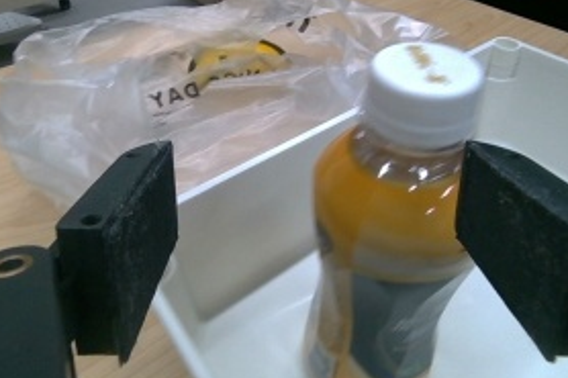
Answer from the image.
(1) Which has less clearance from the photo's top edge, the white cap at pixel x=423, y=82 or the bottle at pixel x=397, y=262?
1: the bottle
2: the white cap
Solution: 2
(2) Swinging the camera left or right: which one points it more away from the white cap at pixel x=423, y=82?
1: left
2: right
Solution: 1
